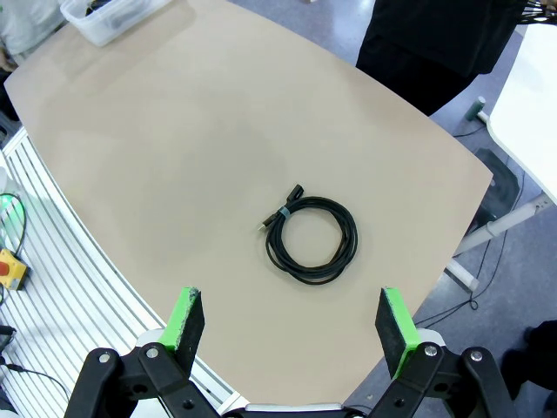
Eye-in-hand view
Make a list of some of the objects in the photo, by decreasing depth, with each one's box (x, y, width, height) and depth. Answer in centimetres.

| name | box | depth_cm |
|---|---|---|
| white table | [0, 128, 241, 290] | 59.1 |
| clear plastic bin | [60, 0, 111, 46] | 58.3 |
| white table | [455, 24, 102, 231] | 58.2 |
| coiled black cable | [260, 185, 98, 100] | 46.8 |

